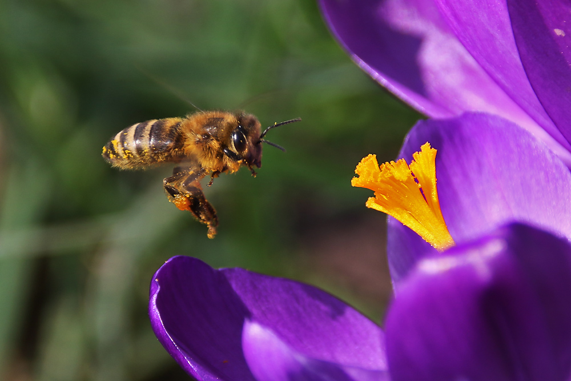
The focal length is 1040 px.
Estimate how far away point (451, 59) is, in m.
0.075
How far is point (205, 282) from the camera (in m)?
0.068
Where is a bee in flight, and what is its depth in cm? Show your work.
Position in the image: (192, 153)
Opposite edges: (105, 159), (283, 148)
Apparent size = √((283 − 105)² + (159 − 148)²) = 178 px
True size ≈ 1.5 cm
Distance = focal length × true size / apparent size = 1040 × 1.5 / 178 = 8.8 cm
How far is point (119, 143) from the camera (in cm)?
8.5
